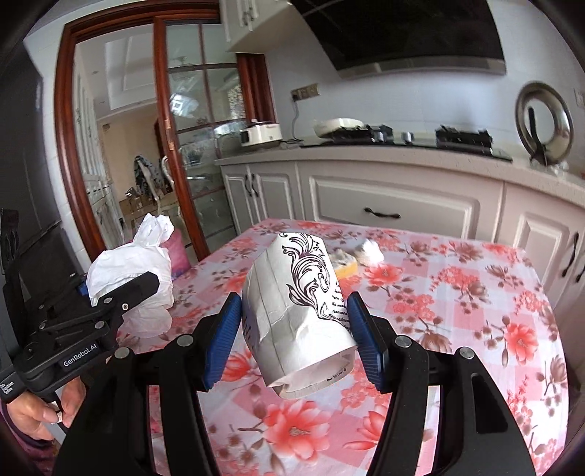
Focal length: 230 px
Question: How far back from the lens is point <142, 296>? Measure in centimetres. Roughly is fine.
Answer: 13cm.

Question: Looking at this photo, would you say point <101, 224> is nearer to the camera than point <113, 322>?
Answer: Nope.

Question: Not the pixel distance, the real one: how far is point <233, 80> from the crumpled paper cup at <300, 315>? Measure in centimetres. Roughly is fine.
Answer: Somewhere around 189cm.

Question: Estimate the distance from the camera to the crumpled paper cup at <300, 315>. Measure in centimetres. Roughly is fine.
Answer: Somewhere near 8cm.

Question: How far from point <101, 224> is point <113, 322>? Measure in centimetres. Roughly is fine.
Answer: I get 207cm.

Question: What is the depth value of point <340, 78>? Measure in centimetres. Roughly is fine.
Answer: I'd estimate 105cm.

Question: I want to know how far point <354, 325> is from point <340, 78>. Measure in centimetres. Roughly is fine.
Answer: Looks like 140cm.

